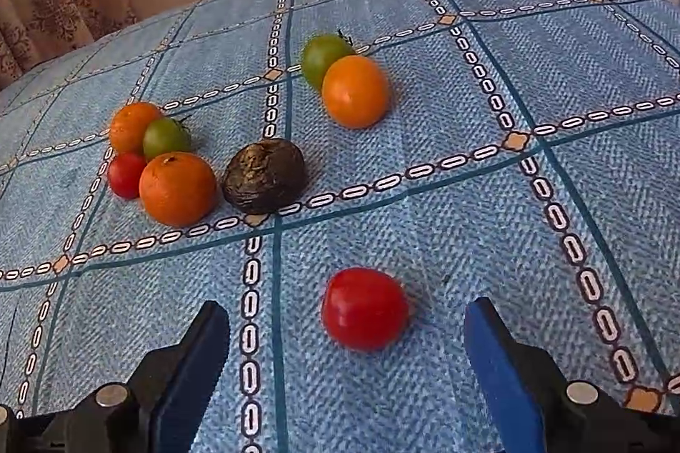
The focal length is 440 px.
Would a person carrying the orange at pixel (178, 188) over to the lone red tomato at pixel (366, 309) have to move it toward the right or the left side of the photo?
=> right
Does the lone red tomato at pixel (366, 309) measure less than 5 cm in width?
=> yes
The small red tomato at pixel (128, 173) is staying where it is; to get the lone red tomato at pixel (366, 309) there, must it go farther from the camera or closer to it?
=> farther
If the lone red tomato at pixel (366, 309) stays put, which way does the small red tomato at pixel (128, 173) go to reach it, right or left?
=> right
